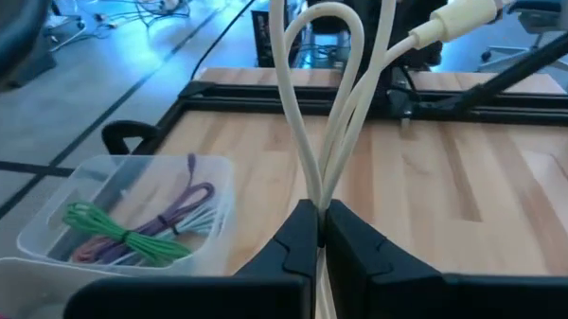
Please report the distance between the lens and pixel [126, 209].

420 millimetres.

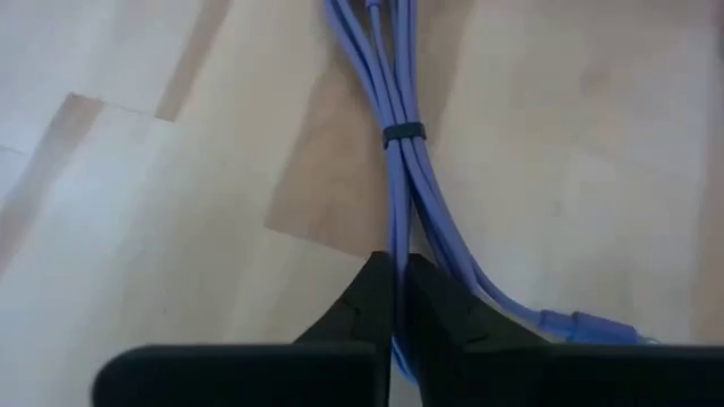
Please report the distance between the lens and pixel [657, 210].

116 millimetres.

